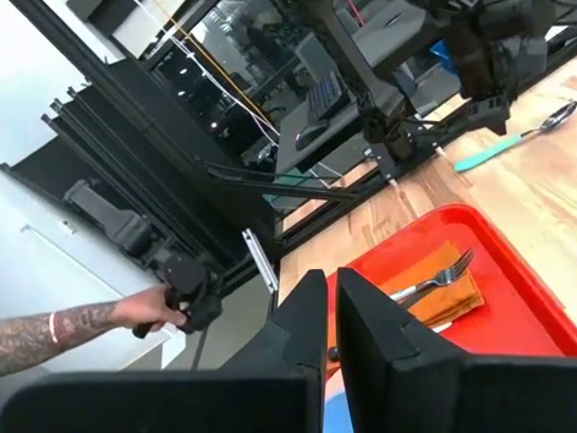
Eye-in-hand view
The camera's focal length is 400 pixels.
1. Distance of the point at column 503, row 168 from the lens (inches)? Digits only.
24.1
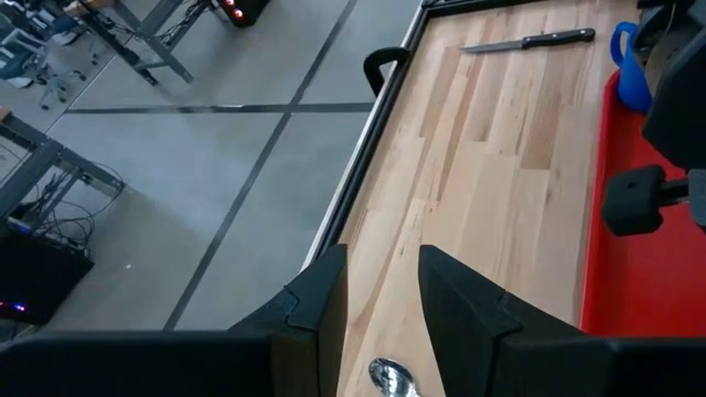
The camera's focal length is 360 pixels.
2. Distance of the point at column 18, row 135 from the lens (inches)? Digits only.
86.0
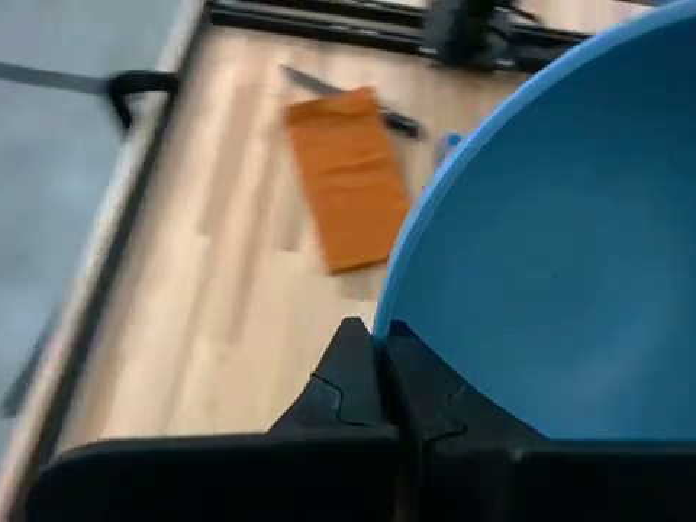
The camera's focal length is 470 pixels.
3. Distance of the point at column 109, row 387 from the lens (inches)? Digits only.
18.0
